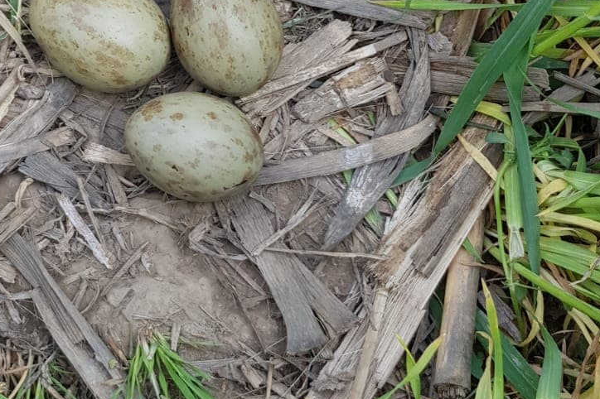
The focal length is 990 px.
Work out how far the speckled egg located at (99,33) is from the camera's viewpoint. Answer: 407 millimetres.
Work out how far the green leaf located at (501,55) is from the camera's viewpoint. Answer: 398 millimetres.
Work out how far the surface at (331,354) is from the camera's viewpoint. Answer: 413 millimetres.
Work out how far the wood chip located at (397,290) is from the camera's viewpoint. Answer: 415 millimetres.
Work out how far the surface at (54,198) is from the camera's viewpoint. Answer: 439 millimetres.
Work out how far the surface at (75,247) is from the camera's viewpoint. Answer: 434 millimetres.
